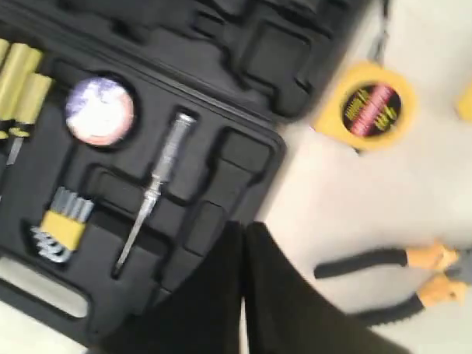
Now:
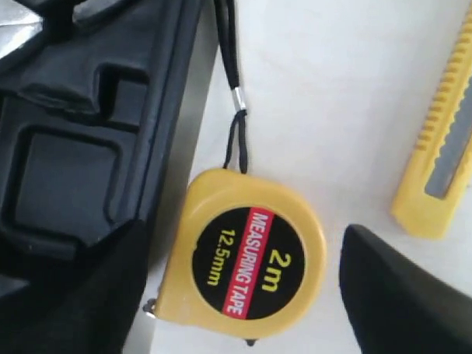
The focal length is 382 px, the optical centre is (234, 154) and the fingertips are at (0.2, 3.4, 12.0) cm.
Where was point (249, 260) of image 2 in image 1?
[371, 108]
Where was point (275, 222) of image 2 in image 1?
[390, 92]
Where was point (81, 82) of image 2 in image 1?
[311, 0]
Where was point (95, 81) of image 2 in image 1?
[318, 1]
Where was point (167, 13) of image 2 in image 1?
out of view
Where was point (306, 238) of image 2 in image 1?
[405, 103]
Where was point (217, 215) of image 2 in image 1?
[361, 84]
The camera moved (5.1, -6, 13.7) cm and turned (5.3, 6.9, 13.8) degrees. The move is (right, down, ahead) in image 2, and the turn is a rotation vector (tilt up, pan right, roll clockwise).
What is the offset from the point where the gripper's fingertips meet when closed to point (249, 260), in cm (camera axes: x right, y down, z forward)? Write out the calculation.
Match in image 1: (371, 108)
Lens distortion: small
With the camera's turn undone = (371, 108) rotated by (-5.3, -6.9, -13.8) degrees = (310, 120)
Parallax in y = 120 - 260 = -140 px
Pixels from centre = 120 - 154 = -34 px
Depth = (focal length * move down - pixels from centre * move ahead) / parallax = (382 * (-6) - (-34) * 13.7) / (-140) = (-2292 - (-465.8)) / (-140) = -1826.2 / (-140) = 13.0 cm
Right of the camera = (x - centre x) * depth / focal length = (249 - 234) * 13.0 / 382 = 0.5 cm
Down from the camera = (y - centre y) * depth / focal length = (260 - 154) * 13.0 / 382 = 3.6 cm
Offset = (right, down, depth) - fingertips = (0.5, 3.6, 13.0) - (0.2, 3.4, 12.0) = (0.3, 0.2, 1.0) cm
Between the fingers? maybe
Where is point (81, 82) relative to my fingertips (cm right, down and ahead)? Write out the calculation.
Match in image 1: (311, 0)
Lens distortion: small
With the camera's turn undone = (311, 0) rotated by (-5.3, -6.9, -13.8) degrees = (230, 33)
Parallax in x = 230 - 81 = 149 px
Pixels from centre = 230 - 234 = -4 px
Depth = (focal length * move right - pixels from centre * move ahead) / parallax = (382 * 5.1 - (-4) * 13.7) / 149 = (1948.2 - (-54.8)) / 149 = 2003 / 149 = 13.4 cm
Right of the camera = (x - centre x) * depth / focal length = (81 - 234) * 13.4 / 382 = -5.4 cm
Down from the camera = (y - centre y) * depth / focal length = (82 - 154) * 13.4 / 382 = -2.5 cm
Offset = (right, down, depth) - fingertips = (-5.4, -2.5, 13.4) - (0.2, 3.4, 12.0) = (-5.6, -5.9, 1.4) cm
Between the fingers? no
